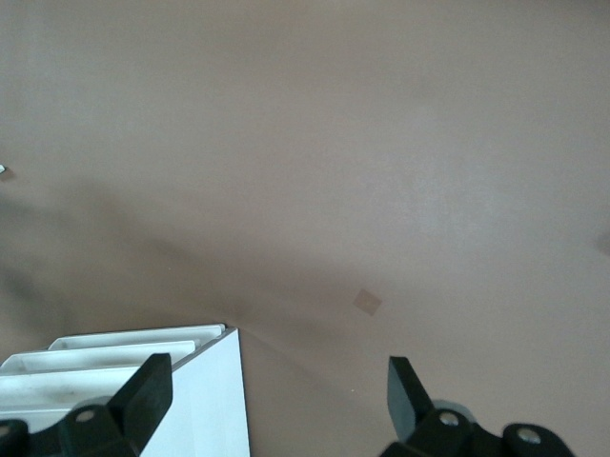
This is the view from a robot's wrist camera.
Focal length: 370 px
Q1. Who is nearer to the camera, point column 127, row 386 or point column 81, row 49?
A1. point column 127, row 386

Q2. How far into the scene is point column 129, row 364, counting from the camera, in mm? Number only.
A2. 406

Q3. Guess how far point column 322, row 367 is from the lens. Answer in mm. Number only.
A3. 474

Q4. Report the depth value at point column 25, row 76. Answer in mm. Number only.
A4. 546

